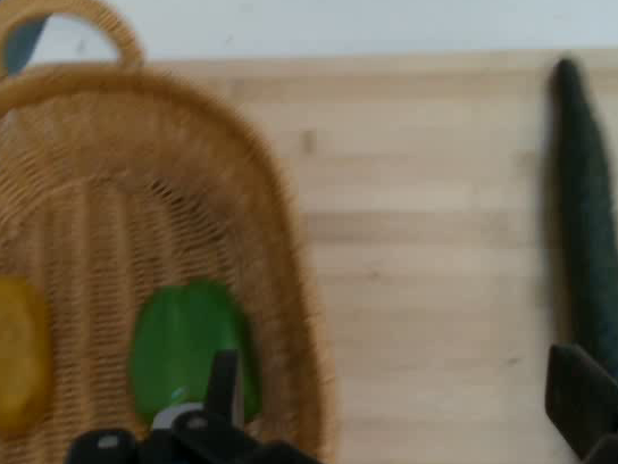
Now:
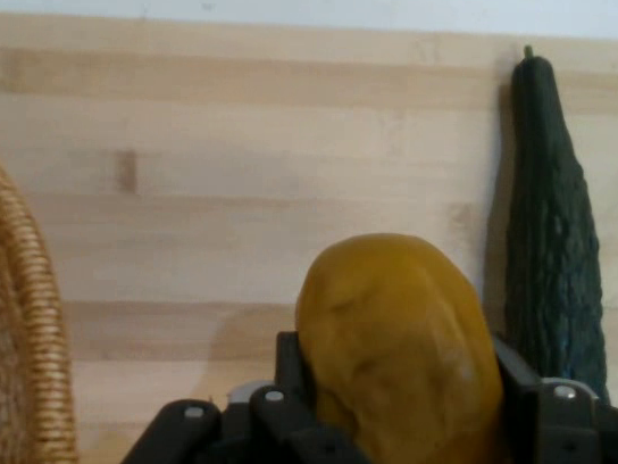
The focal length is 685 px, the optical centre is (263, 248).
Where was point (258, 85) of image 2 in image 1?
[385, 88]
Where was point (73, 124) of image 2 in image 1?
[274, 117]
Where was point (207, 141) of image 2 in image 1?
[354, 122]
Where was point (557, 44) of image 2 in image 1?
[586, 50]
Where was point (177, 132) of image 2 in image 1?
[336, 118]
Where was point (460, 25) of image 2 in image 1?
[518, 43]
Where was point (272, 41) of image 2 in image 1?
[392, 62]
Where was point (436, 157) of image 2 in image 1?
[503, 124]
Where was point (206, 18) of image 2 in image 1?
[350, 52]
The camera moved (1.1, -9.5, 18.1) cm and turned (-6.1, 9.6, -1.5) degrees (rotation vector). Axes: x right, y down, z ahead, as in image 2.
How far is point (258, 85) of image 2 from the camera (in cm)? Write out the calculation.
Match in image 1: (385, 88)
Lens distortion: small
Corrected for the turn = (385, 88) rotated by (6.1, -9.6, 1.5) degrees = (276, 14)
Disparity in y = 14 - 85 = -71 px
Pixels from centre = 14 - 248 = -234 px
Depth = (focal length · move down - pixels from centre · move ahead) / disparity = (685 · (-9.5) - (-234) · 18.1) / (-71) = (-6507.5 - (-4235.4)) / (-71) = -2272.1 / (-71) = 32.0 cm
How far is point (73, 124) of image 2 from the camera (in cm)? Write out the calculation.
Match in image 1: (274, 117)
Lens distortion: small
Corrected for the turn = (274, 117) rotated by (6.1, -9.6, 1.5) degrees = (162, 36)
Disparity in x = 162 - 73 = 89 px
Pixels from centre = 162 - 263 = -101 px
Depth = (focal length · move right - pixels from centre · move ahead) / disparity = (685 · 1.1 - (-101) · 18.1) / 89 = (753.5 - (-1828.1)) / 89 = 2581.6 / 89 = 29.0 cm
